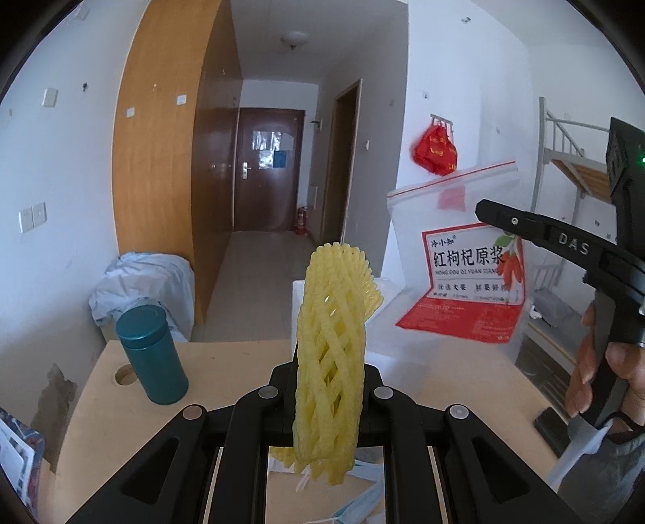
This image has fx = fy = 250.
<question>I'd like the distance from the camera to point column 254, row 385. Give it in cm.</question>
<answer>approx. 38.9 cm</answer>
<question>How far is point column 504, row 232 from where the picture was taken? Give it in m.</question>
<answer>approx. 0.153 m</answer>
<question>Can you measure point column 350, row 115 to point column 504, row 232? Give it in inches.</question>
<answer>approx. 110.3 in</answer>
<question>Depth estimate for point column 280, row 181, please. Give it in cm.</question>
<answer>approx. 368.2 cm</answer>
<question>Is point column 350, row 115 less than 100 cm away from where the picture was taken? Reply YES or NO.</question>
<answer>NO</answer>
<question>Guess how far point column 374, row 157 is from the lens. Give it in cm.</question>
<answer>approx. 170.1 cm</answer>
